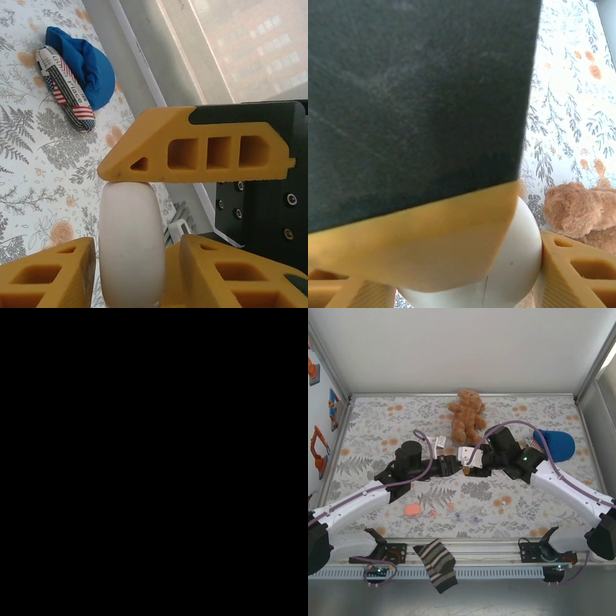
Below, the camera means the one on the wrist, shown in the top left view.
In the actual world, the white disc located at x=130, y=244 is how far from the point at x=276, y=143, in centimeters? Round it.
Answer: 6 centimeters
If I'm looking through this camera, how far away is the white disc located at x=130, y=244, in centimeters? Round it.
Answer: 7 centimeters
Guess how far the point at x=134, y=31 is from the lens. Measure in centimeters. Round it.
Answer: 74 centimeters
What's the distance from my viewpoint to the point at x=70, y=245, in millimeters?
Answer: 81 millimeters
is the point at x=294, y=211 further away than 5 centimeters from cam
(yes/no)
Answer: Yes
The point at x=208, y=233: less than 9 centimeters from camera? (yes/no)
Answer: No
